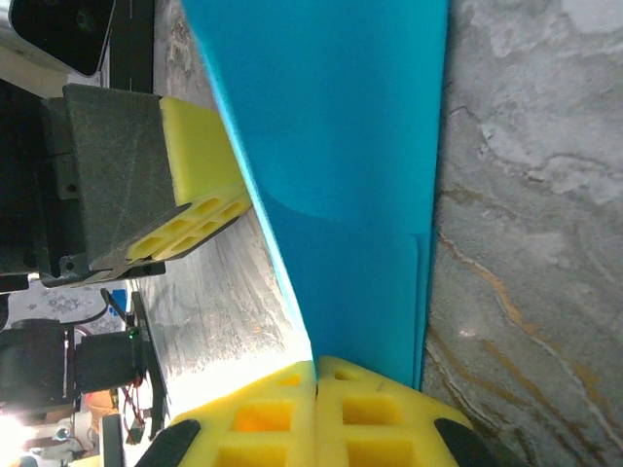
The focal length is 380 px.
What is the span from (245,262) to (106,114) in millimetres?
80

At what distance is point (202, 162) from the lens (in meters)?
0.120

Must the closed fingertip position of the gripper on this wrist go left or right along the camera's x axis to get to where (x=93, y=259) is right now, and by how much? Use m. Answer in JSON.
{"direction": "left", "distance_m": 0.069}

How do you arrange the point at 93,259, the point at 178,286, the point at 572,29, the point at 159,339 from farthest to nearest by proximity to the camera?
the point at 159,339, the point at 178,286, the point at 93,259, the point at 572,29

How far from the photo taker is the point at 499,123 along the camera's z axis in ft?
0.213

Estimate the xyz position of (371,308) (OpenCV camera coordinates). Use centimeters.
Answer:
(1.3, 1.7, 8.7)

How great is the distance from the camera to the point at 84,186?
0.387ft

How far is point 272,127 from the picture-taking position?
87mm

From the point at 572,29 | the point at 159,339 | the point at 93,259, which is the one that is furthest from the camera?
the point at 159,339

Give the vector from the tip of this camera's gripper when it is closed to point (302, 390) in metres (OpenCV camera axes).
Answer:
(-0.003, -0.005, -0.019)

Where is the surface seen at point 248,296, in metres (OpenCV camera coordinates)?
(-0.028, 0.027, 0.166)

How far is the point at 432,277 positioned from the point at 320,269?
1.00 inches

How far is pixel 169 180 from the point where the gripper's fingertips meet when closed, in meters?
0.072

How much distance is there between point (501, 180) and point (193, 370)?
24.3 cm

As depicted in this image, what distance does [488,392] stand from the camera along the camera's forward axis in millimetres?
67

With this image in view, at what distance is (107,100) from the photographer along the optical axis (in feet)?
0.388

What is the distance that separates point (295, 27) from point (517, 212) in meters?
0.061

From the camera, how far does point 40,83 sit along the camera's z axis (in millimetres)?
159

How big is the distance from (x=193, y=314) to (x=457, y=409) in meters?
0.211

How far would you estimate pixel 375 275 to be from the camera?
0.282 ft

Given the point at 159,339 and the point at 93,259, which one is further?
the point at 159,339

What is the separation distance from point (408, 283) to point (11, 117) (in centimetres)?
13.3

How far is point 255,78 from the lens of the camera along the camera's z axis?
0.085m

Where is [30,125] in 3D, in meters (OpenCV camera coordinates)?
(-0.095, -0.037, 0.126)

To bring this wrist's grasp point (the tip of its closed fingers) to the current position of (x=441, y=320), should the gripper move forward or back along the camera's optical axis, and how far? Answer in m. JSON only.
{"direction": "back", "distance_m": 0.017}

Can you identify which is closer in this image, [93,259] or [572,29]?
[572,29]

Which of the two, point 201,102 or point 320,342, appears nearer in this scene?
point 320,342
